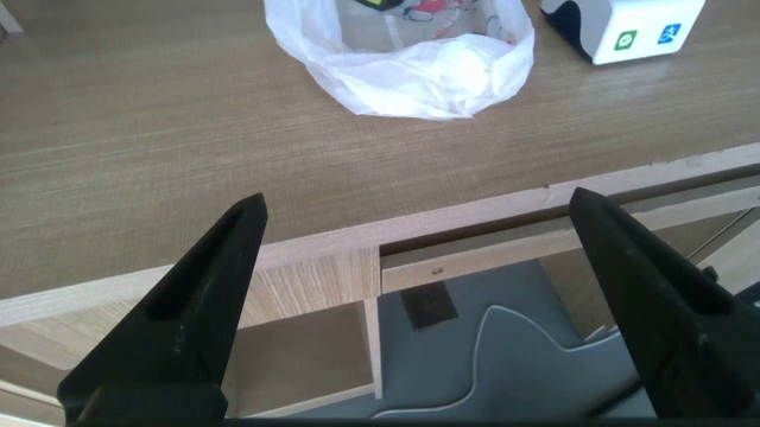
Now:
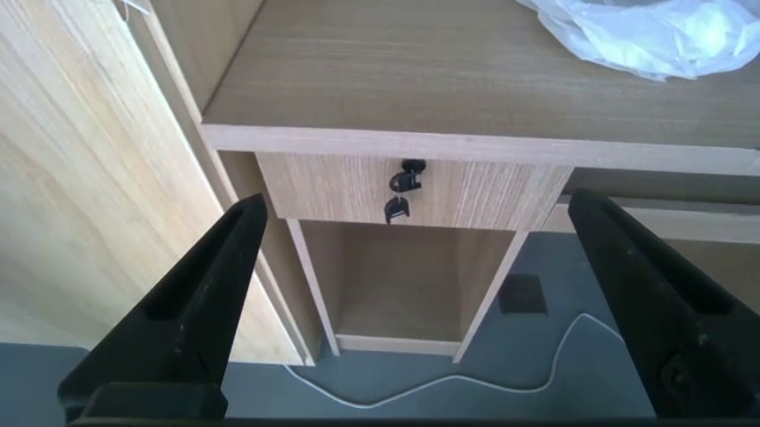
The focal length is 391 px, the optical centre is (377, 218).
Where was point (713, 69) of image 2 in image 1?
[483, 106]
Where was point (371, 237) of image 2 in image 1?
hidden
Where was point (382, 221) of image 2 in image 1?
hidden
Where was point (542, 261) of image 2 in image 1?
hidden
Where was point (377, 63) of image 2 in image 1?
[110, 172]
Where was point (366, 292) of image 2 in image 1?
[263, 359]
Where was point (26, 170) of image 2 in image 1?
out of view
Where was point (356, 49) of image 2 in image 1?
[85, 156]
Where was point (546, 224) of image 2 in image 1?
[384, 288]
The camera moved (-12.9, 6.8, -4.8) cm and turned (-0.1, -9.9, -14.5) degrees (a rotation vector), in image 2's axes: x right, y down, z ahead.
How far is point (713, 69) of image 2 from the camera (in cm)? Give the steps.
In image 1: (483, 106)
Lens distortion: small
With the camera's turn undone = (483, 106) rotated by (0.1, 9.9, 14.5) degrees = (587, 138)
Parallax in x = 587 - 713 = -126 px
Pixels from centre = 587 - 377 = 210 px
Depth = (focal length * move right - pixels from centre * move ahead) / parallax = (391 * (-12.9) - 210 * (-4.8)) / (-126) = (-5043.9 - (-1008)) / (-126) = -4035.9 / (-126) = 32.0 cm
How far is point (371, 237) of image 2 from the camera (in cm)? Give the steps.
In image 1: hidden, so can't triangulate
Depth by eye ~ 93.4 cm
